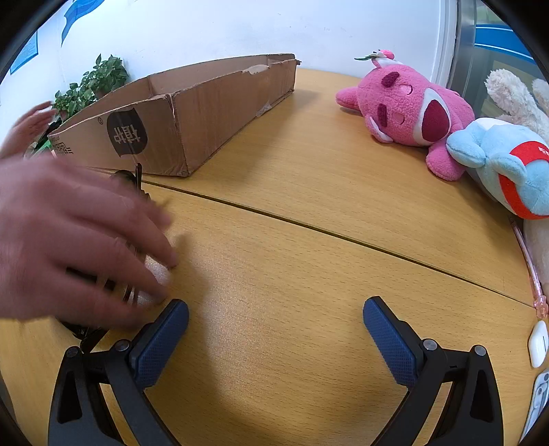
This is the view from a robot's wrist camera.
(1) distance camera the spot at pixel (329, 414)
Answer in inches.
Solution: About 3.0 inches.
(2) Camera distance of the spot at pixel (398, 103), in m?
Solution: About 0.195 metres.
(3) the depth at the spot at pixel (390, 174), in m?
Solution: About 0.188 metres.
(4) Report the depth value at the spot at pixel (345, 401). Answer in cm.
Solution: About 8.1 centimetres.
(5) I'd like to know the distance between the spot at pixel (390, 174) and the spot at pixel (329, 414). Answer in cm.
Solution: About 21.2 centimetres.
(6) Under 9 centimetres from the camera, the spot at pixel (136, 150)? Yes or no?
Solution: No.
